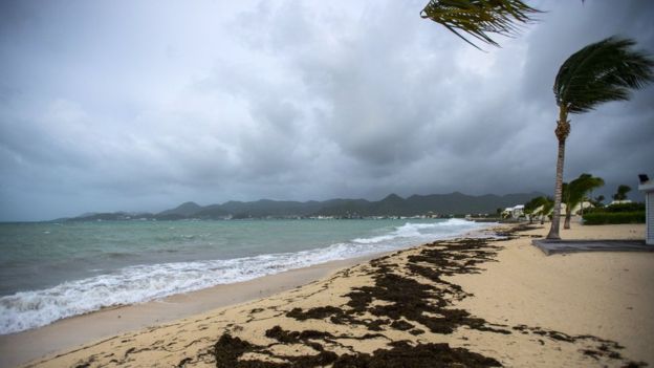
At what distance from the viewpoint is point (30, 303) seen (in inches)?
308

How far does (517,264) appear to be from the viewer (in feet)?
32.4

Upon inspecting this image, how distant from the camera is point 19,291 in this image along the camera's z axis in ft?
30.0

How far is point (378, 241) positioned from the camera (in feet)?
92.9

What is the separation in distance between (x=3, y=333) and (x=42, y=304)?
1589 mm

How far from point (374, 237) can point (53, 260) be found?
2644cm

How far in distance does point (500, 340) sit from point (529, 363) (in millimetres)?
627

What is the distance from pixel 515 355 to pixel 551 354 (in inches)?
17.9

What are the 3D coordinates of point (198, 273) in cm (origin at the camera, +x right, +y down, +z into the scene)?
(-512, 355, 1245)

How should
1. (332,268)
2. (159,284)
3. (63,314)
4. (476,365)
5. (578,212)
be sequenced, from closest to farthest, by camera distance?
(476,365), (63,314), (159,284), (332,268), (578,212)

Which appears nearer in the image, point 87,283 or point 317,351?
point 317,351

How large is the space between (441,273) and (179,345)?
23.7 ft

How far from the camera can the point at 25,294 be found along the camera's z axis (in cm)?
872

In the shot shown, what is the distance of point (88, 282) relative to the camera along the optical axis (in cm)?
1066

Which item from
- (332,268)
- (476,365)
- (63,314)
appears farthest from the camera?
(332,268)

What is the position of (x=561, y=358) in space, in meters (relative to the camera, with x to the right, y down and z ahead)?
(2.74, 2.04, 3.65)

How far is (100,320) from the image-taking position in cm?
715

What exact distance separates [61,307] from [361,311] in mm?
7549

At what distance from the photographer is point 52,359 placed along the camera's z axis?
16.2ft

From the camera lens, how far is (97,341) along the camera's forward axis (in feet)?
18.8

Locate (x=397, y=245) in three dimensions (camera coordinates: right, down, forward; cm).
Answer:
(536, 468, 2362)

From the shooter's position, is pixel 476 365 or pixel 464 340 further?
pixel 464 340

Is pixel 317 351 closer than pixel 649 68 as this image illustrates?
Yes
